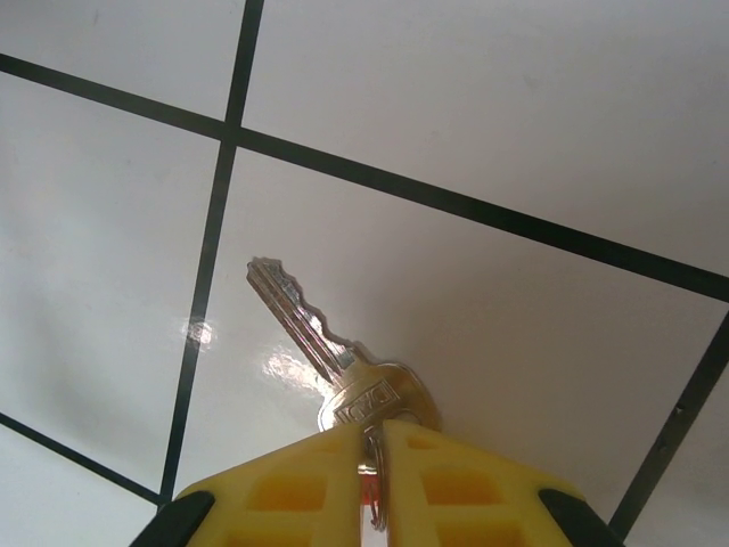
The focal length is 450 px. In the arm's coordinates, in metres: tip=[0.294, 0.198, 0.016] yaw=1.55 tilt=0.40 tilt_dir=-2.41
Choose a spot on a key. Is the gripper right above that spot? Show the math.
Key: pixel (321, 340)
Where the gripper would land: (381, 430)
Gap right in the picture ≈ -0.012 m
Gap up in the picture ≈ 0.020 m
Picture right, in the arm's axes = (cos(yaw), sin(yaw)) = (cos(1.55), sin(1.55)) = (0.021, 1.000)
Picture up, in the arm's axes = (-sin(yaw), cos(yaw)) = (-1.000, 0.021)
Move = gap right · picture right + gap up · picture up = -0.012 · (0.021, 1.000) + 0.020 · (-1.000, 0.021) = (-0.020, -0.012) m
New position = tip + move = (0.294, 0.198) + (-0.020, -0.012) = (0.274, 0.186) m
Distance to move = √((-0.020)² + (-0.012)²) = 0.023 m
Lined up (within 0.02 m)? 0.023 ≥ 0.02, so no
